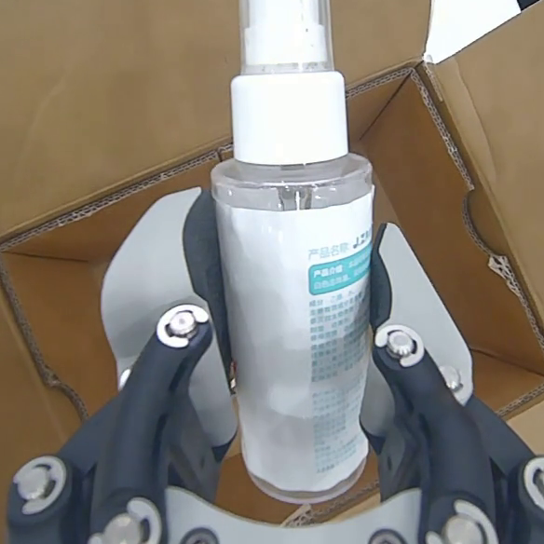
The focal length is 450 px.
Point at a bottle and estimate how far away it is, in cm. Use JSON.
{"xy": [294, 197], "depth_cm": 9.6}
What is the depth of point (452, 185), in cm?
32.7
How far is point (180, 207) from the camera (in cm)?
11.4
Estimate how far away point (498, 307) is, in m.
0.331
